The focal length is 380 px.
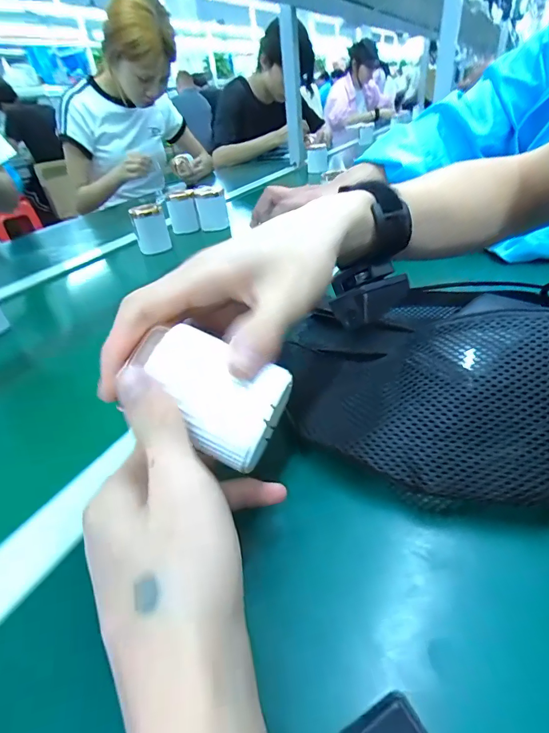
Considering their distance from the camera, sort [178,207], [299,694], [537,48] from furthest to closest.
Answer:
[178,207], [537,48], [299,694]

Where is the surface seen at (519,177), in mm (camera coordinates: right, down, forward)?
(189, -145, 290)

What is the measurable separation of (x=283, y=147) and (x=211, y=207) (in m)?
0.894

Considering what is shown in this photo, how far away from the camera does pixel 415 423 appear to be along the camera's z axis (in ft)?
0.842

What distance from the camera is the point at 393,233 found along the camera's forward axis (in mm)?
259

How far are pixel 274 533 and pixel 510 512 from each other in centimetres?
13.4

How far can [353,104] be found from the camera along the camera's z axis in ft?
7.496

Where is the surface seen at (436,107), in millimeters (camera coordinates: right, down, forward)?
(242, -388, 565)

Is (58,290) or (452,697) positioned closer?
(452,697)

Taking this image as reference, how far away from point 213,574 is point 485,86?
72.7 centimetres

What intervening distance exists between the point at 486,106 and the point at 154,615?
2.356ft

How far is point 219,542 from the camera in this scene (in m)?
0.138

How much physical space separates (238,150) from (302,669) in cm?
152.8

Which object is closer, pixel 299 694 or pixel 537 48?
pixel 299 694

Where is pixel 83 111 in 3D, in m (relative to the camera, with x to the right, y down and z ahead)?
(-0.542, -0.722, 1.068)

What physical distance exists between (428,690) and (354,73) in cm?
285.5

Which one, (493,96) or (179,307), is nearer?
(179,307)

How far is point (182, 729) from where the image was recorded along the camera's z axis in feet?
0.345

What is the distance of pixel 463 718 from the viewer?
0.173 metres

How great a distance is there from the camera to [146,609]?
0.123 metres

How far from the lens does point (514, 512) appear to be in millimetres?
212

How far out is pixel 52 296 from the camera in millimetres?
771

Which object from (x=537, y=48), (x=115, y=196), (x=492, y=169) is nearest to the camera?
(x=492, y=169)
